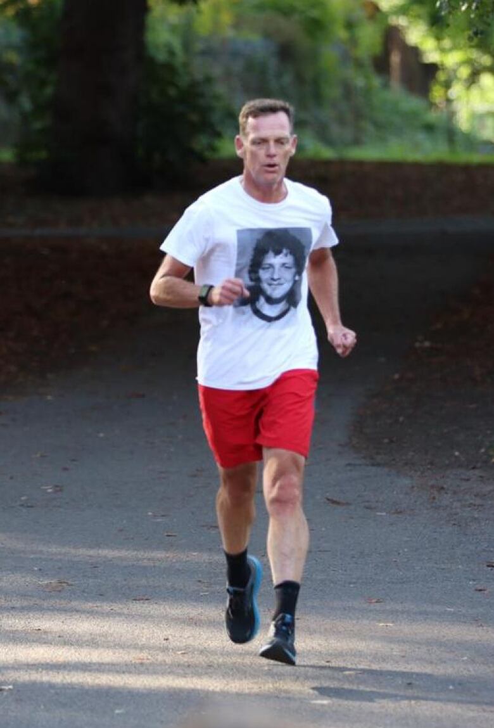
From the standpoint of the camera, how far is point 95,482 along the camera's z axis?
18250 mm

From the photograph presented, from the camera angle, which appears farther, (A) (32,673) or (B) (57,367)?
(B) (57,367)

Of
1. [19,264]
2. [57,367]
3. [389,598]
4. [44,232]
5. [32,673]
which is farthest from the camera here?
[44,232]

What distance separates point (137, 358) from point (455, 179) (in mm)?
26563

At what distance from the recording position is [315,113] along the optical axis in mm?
80000

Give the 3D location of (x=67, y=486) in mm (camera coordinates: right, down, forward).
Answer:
(-1021, 699, 17984)

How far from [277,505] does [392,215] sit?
33.2m

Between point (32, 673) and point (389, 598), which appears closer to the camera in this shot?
point (32, 673)

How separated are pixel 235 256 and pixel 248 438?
72 centimetres

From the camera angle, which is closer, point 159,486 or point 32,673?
point 32,673

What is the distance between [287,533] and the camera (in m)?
11.2

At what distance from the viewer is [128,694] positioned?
33.9ft

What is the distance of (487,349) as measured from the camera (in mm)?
25859

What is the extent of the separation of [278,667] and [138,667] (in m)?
0.51

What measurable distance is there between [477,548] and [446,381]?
9.21 metres

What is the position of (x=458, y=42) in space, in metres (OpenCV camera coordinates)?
(2.55, -3.87, 38.09)

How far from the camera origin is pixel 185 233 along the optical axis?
440 inches

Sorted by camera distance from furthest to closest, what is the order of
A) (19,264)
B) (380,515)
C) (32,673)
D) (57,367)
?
(19,264) → (57,367) → (380,515) → (32,673)

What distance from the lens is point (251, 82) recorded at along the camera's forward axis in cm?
7769

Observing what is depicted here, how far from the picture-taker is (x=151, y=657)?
11219 mm

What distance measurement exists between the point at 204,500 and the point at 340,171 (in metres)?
36.6

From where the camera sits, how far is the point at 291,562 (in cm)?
1118

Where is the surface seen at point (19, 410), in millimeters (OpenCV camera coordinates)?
(-1639, 338, 22828)
